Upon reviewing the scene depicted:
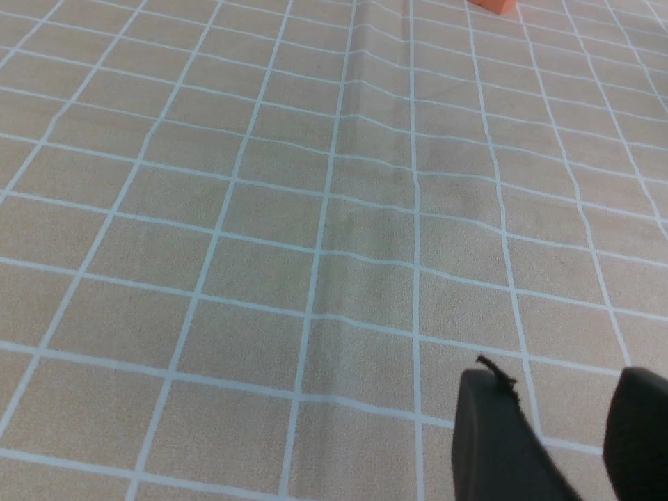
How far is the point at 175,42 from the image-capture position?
406mm

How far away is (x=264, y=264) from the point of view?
11.06 inches

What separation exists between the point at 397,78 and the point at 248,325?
0.25 metres

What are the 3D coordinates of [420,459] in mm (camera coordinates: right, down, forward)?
(31, 76, 228)

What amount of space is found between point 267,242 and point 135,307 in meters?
0.07

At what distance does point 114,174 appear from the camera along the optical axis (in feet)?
0.99

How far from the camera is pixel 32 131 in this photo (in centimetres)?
31.2

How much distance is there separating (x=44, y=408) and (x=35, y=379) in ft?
0.04

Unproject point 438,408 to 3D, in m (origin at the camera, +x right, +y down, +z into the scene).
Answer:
(0.040, 0.061, 0.246)

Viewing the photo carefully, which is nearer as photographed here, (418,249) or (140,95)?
(418,249)

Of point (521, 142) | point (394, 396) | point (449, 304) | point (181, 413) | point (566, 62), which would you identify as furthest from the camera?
point (566, 62)

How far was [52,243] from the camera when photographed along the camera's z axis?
0.26 m

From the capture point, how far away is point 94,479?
0.20 meters

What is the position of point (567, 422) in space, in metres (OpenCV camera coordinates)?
(0.093, 0.069, 0.254)

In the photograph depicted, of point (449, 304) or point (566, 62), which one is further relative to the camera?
point (566, 62)

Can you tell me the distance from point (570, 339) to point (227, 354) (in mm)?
156

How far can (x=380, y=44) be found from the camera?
0.47 metres

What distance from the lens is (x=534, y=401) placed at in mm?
259

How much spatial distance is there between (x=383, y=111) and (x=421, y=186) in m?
0.07

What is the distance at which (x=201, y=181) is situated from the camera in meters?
0.31

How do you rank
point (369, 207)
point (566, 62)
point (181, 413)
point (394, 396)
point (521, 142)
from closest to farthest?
point (181, 413) → point (394, 396) → point (369, 207) → point (521, 142) → point (566, 62)

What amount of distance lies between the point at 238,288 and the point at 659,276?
0.732 feet

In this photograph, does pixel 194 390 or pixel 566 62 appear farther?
pixel 566 62
